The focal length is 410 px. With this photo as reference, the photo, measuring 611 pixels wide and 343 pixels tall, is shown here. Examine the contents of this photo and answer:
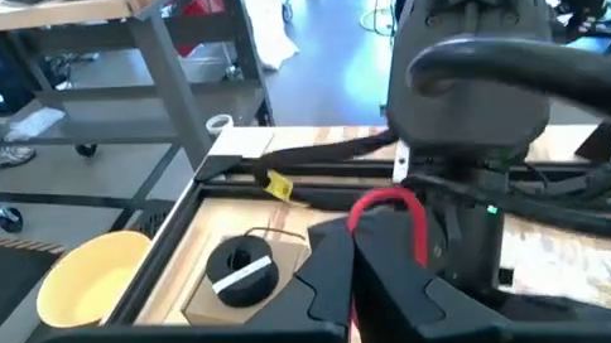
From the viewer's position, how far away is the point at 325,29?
3300 millimetres

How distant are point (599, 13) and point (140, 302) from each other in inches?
104.50

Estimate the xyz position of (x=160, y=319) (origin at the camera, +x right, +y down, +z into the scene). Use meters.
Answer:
(-0.166, 0.170, 0.469)

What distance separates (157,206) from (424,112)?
1940 millimetres

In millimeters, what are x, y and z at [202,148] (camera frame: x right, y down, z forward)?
(-328, -75, 1317)

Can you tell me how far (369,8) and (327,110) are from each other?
1.648 meters

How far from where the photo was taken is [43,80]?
2.142 metres

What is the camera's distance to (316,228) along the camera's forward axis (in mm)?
212

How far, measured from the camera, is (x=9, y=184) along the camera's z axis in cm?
230.2

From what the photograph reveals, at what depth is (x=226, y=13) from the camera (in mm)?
1648

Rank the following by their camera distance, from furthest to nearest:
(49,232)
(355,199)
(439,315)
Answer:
(49,232) → (355,199) → (439,315)

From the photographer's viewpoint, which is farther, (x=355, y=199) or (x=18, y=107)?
(x=18, y=107)

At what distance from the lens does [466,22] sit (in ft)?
0.515

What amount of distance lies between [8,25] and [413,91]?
4.062ft

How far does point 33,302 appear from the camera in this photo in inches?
62.95

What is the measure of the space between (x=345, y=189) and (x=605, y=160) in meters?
0.334

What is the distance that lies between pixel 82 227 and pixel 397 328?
6.978 ft

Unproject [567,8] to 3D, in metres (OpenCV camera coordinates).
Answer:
(1.466, -0.915, 2.239)

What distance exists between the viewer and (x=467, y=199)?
0.677 ft

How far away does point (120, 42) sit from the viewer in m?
1.838

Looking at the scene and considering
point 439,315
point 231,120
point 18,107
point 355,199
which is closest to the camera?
point 439,315

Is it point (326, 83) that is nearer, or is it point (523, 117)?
point (523, 117)

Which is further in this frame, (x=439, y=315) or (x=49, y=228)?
(x=49, y=228)
